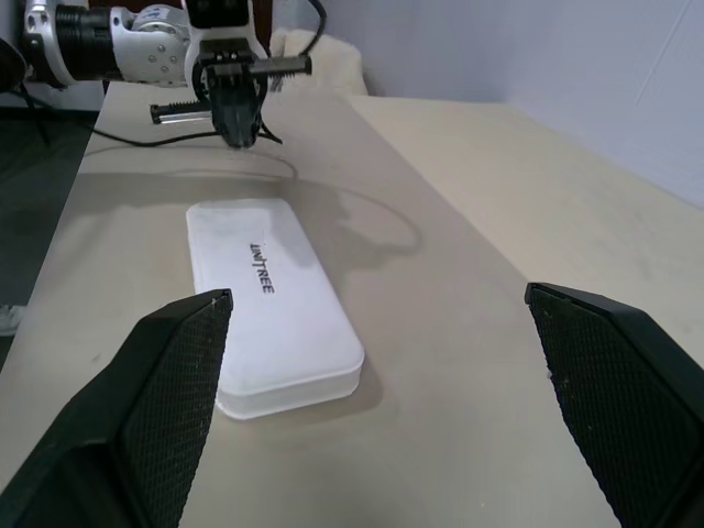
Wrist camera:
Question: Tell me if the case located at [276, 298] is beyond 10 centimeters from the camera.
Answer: Yes

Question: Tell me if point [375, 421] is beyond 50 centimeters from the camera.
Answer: No

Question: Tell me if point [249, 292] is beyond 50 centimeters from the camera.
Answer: No

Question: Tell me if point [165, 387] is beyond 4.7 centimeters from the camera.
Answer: Yes

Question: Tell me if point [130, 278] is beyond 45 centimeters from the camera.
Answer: No

